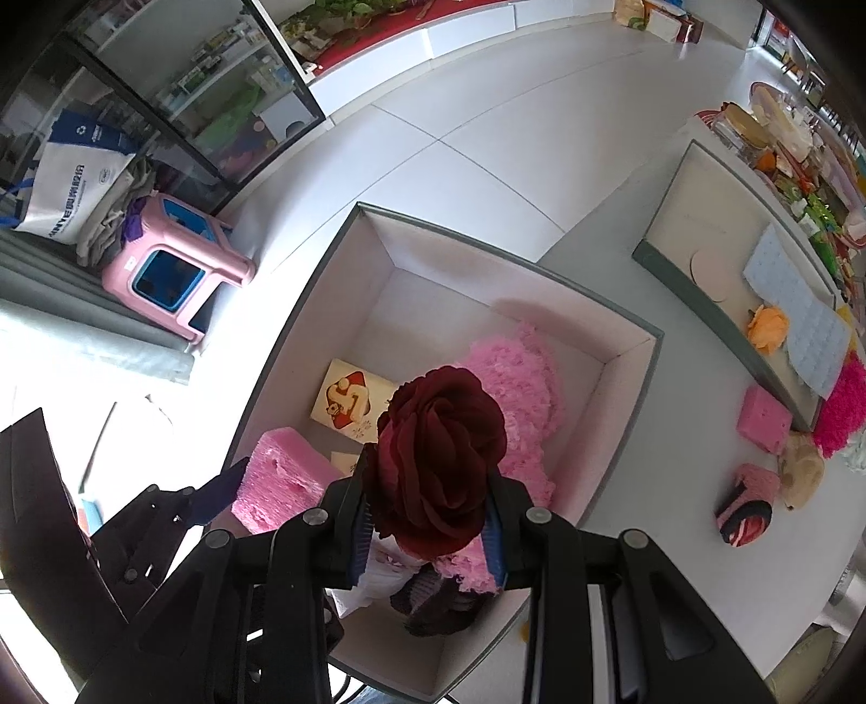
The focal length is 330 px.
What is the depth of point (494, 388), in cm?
18.0
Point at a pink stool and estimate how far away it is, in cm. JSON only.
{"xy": [176, 284], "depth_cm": 97.1}
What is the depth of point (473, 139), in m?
0.87
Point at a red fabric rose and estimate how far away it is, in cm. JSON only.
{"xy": [440, 429], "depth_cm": 8.8}
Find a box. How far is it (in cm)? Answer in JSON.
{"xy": [401, 294], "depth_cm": 26.1}
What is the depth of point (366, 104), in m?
0.98
